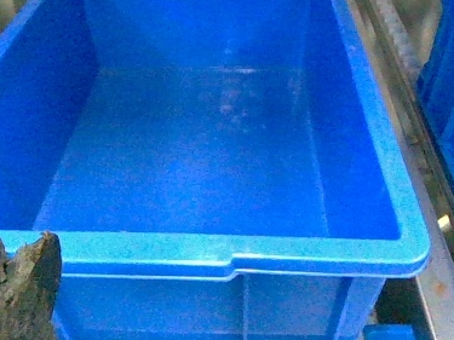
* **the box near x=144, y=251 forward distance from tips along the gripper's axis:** 132 mm
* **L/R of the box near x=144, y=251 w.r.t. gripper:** Left
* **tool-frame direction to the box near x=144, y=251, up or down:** Down
